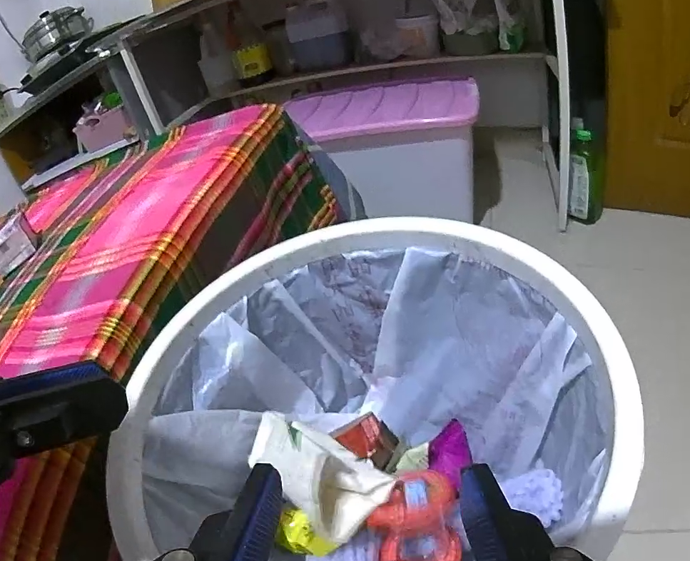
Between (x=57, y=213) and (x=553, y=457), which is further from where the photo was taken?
(x=57, y=213)

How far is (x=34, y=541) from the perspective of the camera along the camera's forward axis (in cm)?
13.0

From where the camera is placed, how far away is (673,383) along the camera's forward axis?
2.002 feet

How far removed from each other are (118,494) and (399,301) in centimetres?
19.7

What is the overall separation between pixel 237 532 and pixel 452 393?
0.737 feet

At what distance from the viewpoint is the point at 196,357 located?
0.244m

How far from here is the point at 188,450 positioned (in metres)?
0.214

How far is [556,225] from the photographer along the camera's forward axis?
101.3 centimetres

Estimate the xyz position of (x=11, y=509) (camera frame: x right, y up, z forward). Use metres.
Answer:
(-0.153, -0.091, 0.133)

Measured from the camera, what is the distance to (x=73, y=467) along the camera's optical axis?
0.165 m

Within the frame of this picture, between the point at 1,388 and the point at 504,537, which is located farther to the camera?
the point at 1,388

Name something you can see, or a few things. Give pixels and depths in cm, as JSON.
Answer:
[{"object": "bin", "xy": [598, 343], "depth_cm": 16.5}, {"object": "crumpled white paper bag", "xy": [331, 471], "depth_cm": 20.3}, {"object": "small whitish carton", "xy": [11, 239], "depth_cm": 34.9}, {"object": "table", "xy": [142, 229], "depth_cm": 30.0}]

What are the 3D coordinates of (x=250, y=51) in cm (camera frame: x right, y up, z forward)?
(-28.3, 70.1, 117.3)

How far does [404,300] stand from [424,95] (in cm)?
85.4

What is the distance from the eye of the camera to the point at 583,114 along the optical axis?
3.021ft

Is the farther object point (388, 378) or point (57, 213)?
point (57, 213)

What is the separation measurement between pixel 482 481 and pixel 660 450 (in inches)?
26.38

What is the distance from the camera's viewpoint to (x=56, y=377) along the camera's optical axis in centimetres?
12.6
